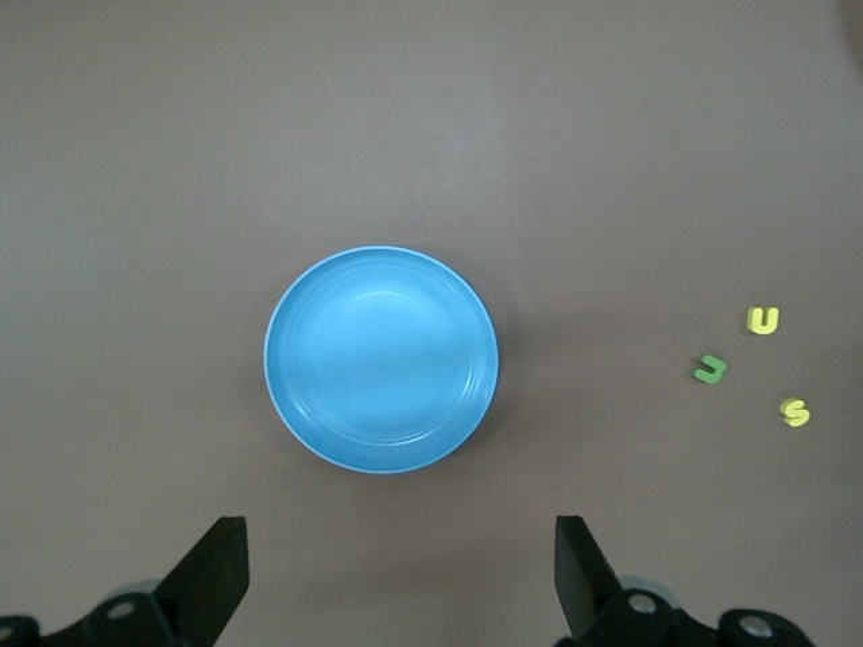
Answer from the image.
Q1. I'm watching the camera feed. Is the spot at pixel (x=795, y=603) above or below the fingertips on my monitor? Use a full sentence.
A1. In the picture, the spot at pixel (x=795, y=603) is below the fingertips.

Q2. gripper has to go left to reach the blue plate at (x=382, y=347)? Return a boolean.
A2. true

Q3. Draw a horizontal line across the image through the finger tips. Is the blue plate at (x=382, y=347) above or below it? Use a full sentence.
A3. In the image, the blue plate at (x=382, y=347) is above the finger tips.

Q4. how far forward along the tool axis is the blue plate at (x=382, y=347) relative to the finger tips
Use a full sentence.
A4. Projected onto the approach axis, the distance from the fingertips to the blue plate at (x=382, y=347) comes to 11.8 in.

